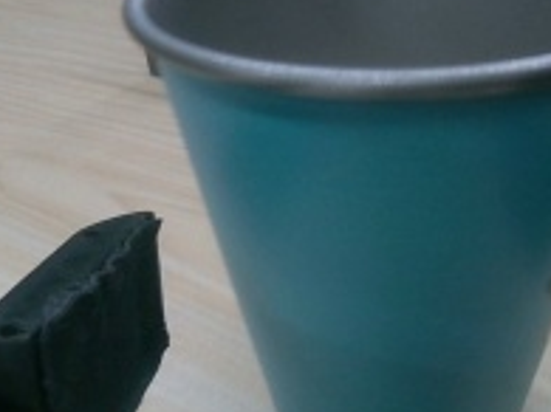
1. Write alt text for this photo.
A teal cup with a silvery rim stands on a pale wood-grain surface beside a dark gripper finger.
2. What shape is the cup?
It is a round, tapered shape that narrows toward the bottom.
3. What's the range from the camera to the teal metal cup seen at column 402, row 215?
78 mm
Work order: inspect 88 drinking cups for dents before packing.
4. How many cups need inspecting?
88 cups
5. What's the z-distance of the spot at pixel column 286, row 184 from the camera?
81 mm
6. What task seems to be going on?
The gripper seems to be approaching a cup, perhaps to pick it up.
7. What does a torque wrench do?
It tightens a bolt or nut to a set torque.
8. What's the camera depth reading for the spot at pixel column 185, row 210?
245 mm
